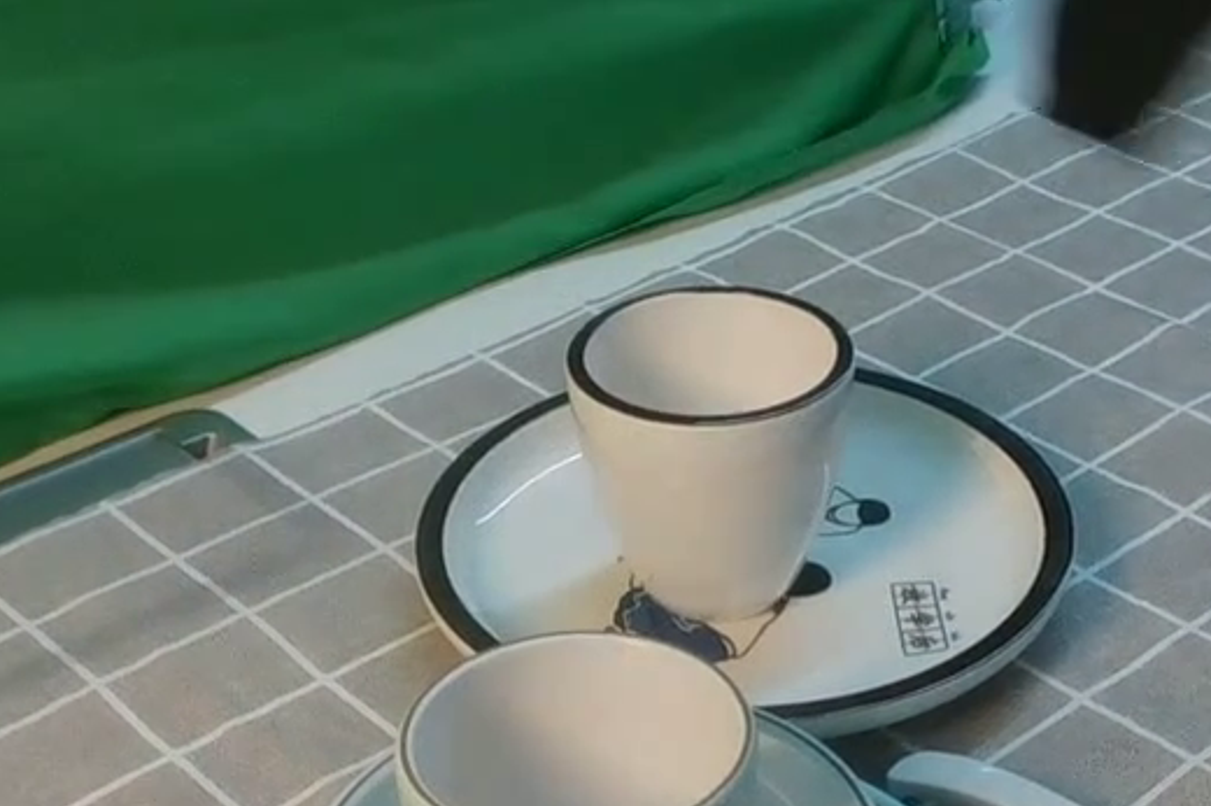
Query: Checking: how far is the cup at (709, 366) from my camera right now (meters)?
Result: 0.583 m.
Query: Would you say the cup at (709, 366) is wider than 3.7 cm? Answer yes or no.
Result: Yes.
